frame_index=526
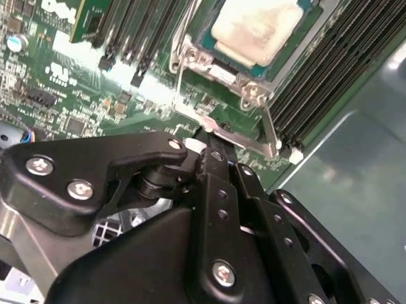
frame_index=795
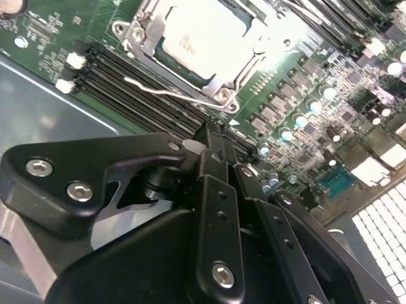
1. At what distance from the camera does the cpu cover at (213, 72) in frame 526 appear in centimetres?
Around 18.1 centimetres.
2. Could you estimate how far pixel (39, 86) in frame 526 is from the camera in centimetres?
Around 18.4 centimetres.
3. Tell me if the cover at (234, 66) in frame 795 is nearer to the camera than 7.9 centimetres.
Nope.
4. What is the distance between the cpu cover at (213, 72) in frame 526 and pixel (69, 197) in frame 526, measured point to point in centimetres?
Around 13.7 centimetres.
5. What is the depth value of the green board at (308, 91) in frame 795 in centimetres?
Around 20.0 centimetres.
